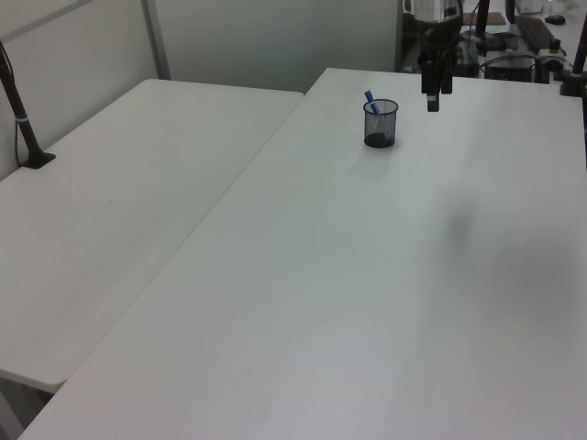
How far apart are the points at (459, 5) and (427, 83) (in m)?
0.146
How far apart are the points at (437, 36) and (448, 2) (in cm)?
6.1
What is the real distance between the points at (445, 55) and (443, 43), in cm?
4.7
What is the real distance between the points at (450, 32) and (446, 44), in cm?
2.2
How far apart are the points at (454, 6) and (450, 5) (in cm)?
0.8
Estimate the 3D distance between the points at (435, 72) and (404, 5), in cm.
16.5
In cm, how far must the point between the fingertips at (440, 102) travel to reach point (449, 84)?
4.8
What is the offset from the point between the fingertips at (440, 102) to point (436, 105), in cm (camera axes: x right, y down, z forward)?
-2.1, 1.7, -4.6
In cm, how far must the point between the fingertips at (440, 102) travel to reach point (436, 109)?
5.4
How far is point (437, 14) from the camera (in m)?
0.985
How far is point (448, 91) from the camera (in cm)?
114.2
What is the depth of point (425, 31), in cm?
102.1
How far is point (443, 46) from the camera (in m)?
1.020
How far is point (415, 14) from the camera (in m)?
1.022
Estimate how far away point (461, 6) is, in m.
0.996
